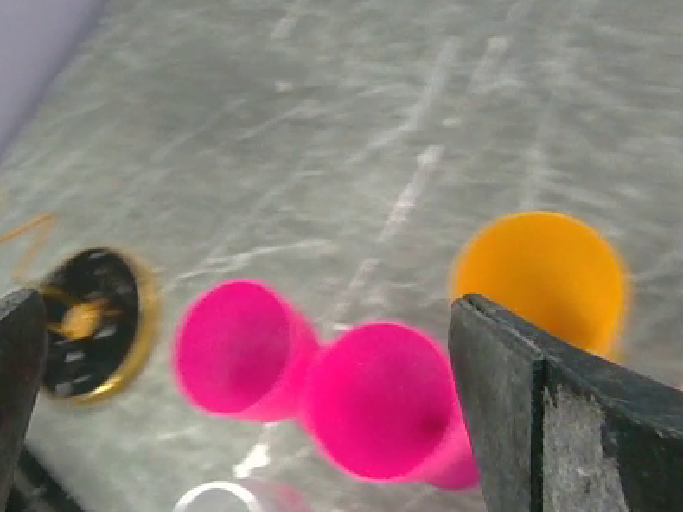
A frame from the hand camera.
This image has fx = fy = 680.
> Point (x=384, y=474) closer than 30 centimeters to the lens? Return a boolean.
False
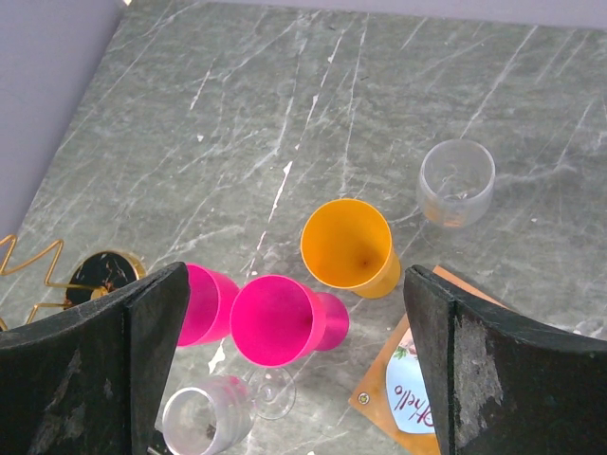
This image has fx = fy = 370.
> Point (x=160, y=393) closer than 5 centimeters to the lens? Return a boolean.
False
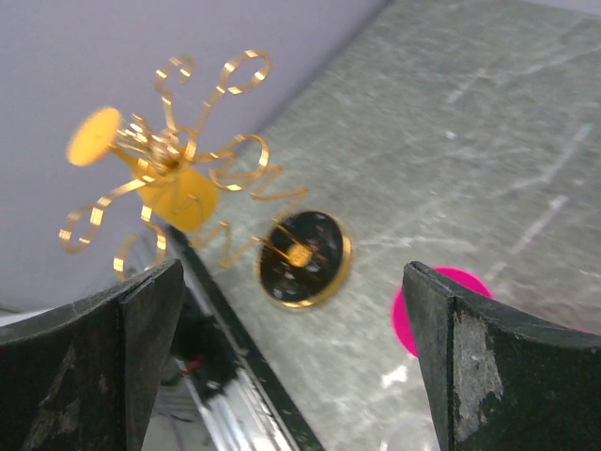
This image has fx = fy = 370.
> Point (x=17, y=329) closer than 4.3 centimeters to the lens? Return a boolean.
False
